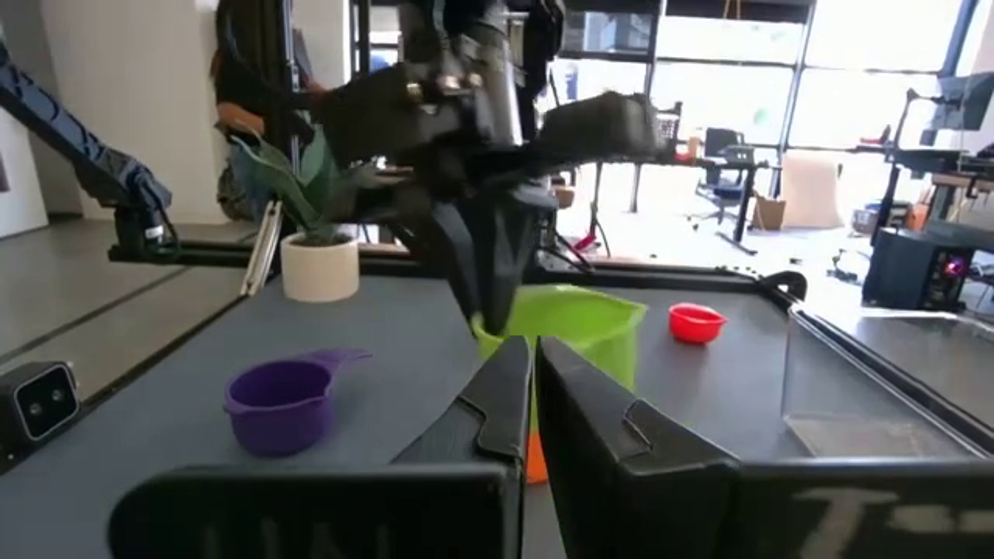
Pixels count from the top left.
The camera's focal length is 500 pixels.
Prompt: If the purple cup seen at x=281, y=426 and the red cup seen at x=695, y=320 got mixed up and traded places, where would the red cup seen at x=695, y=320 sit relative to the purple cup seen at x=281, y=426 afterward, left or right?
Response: left

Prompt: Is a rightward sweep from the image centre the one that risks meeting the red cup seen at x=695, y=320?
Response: yes

